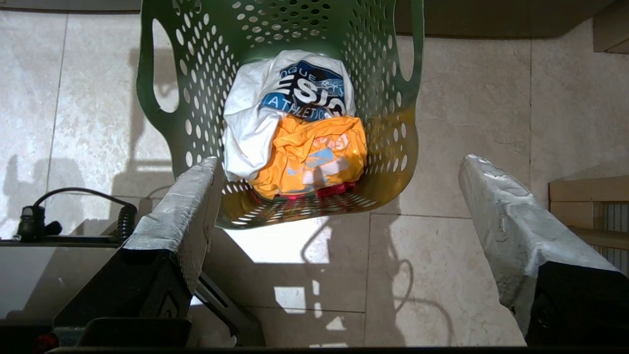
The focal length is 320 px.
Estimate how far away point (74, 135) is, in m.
0.653
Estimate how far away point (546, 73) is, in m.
0.664
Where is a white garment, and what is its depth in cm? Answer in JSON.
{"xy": [296, 84], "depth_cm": 48.7}
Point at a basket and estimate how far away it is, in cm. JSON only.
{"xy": [228, 33], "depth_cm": 55.0}
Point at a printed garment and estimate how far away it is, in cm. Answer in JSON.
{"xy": [317, 160], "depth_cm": 51.1}
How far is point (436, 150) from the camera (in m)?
0.658
